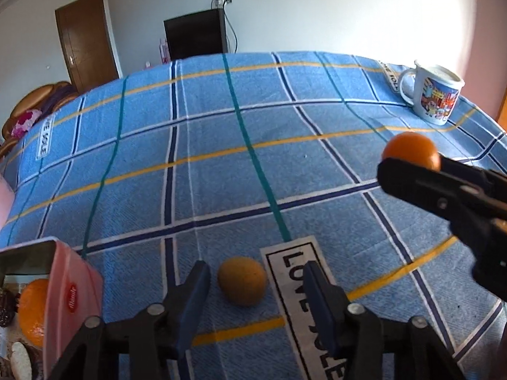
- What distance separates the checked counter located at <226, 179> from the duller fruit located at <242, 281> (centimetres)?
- I'd say 9.7 cm.
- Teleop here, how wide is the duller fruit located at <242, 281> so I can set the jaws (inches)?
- I'd estimate 1.0 in.
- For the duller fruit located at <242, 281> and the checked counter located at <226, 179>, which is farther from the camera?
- The checked counter lies farther out.
